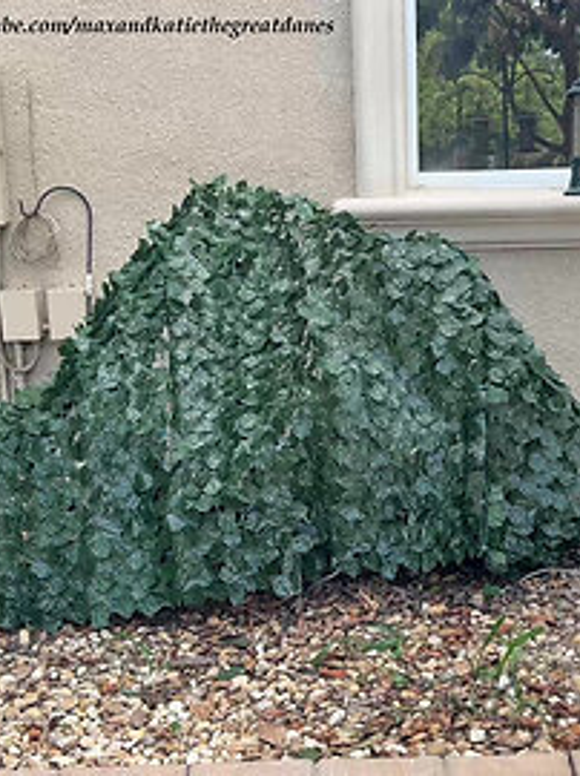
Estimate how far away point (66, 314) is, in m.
4.992
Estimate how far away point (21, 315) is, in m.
4.961
